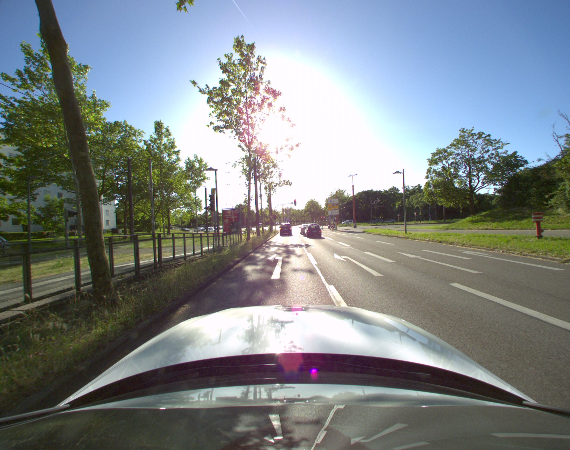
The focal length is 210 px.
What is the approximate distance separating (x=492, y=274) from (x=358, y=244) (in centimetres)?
944

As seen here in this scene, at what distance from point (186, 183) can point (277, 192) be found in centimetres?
1491

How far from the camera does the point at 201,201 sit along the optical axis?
50.3 meters

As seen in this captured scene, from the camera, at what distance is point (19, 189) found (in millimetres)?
19943

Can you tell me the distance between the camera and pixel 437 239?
14545 mm

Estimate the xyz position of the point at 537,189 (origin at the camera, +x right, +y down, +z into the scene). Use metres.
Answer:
(21.74, -2.96, 18.69)

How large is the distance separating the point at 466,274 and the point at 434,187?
87.2 feet

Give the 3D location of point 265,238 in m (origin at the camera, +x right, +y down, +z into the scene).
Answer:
(-2.26, 1.44, 20.98)

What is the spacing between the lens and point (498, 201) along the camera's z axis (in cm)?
2236

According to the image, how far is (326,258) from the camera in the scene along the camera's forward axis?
9539mm

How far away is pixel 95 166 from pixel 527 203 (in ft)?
97.4

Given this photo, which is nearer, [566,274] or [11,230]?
[566,274]

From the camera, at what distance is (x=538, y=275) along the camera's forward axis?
570 centimetres

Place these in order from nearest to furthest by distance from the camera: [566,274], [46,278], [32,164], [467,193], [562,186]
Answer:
[46,278]
[566,274]
[562,186]
[32,164]
[467,193]

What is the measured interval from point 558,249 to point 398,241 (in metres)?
8.61

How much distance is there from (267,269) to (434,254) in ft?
25.2

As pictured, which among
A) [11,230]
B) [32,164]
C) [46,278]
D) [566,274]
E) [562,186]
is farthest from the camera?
[11,230]

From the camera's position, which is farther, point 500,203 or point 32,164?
point 500,203

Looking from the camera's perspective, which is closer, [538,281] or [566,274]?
[538,281]

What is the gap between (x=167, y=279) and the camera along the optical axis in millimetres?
4796

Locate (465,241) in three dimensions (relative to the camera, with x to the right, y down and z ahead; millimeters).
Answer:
(10233, 1017, 12363)

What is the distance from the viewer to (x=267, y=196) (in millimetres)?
33951

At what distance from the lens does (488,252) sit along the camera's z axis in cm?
946
